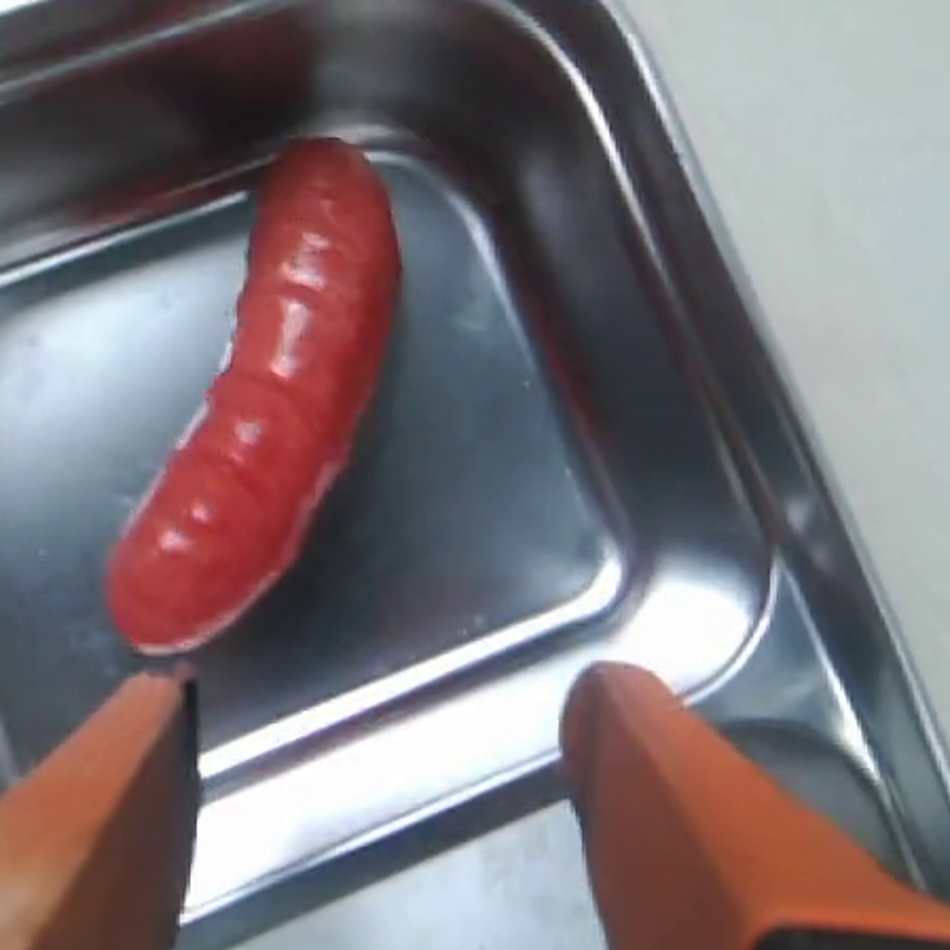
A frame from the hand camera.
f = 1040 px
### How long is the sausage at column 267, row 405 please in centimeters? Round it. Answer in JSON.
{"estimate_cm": 9}

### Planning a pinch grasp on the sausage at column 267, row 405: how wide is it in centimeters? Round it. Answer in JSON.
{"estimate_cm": 3}

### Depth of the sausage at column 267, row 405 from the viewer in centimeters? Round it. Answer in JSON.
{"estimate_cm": 17}

